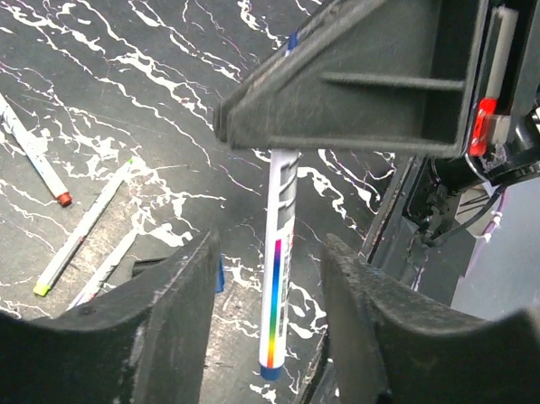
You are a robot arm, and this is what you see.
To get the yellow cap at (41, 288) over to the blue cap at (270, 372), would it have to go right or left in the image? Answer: right
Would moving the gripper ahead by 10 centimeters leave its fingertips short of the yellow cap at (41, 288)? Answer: nope
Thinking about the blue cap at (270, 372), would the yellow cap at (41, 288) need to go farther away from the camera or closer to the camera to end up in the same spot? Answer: closer
